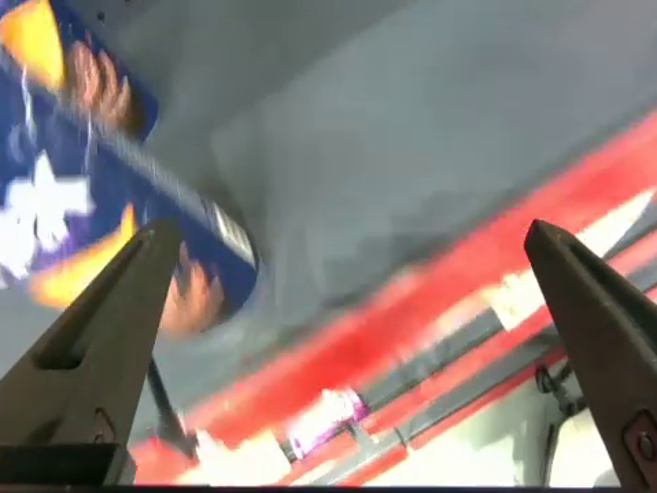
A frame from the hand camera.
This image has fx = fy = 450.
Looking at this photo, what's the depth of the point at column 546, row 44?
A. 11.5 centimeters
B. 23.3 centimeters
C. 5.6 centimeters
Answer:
B. 23.3 centimeters
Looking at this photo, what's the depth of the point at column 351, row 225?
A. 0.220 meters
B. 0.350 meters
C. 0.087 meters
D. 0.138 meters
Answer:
A. 0.220 meters
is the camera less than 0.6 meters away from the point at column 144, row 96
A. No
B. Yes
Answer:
B. Yes
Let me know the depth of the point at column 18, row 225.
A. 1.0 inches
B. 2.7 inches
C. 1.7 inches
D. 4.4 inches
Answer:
D. 4.4 inches
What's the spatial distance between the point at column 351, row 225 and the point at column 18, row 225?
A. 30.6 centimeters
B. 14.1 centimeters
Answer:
B. 14.1 centimeters
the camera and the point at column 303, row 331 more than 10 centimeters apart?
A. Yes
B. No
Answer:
A. Yes
